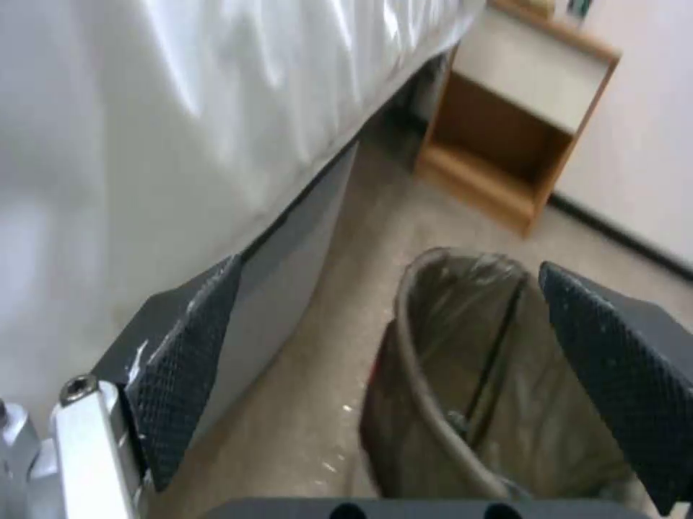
(1) How far back from the lens is the spot at (119, 218)? [inches]
Solution: 4.9
(2) Point to the trash can.
Solution: (463, 375)
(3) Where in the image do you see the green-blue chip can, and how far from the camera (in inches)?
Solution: no green-blue chip can in view
